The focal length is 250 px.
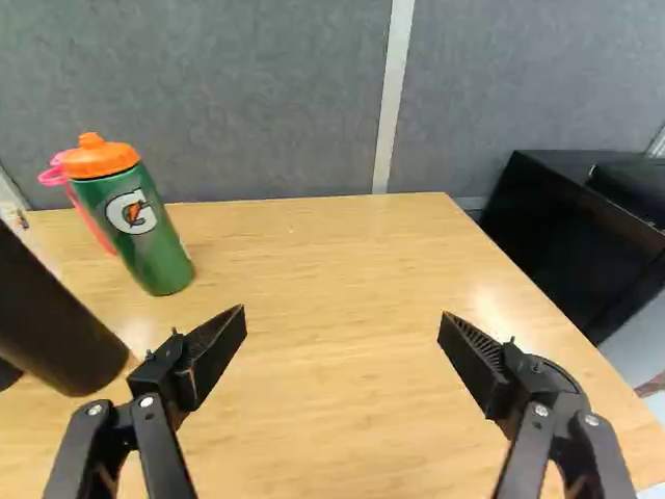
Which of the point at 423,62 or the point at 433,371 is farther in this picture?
the point at 423,62

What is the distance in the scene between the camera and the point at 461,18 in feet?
1.517

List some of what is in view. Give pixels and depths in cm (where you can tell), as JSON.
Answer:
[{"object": "green bottle", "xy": [157, 250], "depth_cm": 33.2}, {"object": "black bottle", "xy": [51, 317]}]

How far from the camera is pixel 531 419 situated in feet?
0.318

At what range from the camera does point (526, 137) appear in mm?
639

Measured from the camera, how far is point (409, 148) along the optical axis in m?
0.614

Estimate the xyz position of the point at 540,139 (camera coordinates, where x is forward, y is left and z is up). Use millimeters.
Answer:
(648, -529, 317)

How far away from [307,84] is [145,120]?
1.095 feet

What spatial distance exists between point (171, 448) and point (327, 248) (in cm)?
39.8

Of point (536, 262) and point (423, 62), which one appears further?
point (536, 262)

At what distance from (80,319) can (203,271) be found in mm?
182

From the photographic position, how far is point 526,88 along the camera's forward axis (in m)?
0.561

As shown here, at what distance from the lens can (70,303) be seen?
237mm

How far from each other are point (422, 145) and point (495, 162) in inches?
8.93

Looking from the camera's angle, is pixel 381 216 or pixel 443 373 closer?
pixel 443 373

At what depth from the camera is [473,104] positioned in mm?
568

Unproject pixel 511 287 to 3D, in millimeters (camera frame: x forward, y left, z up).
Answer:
(411, -284, -47)

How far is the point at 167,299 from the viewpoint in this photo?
1.221ft
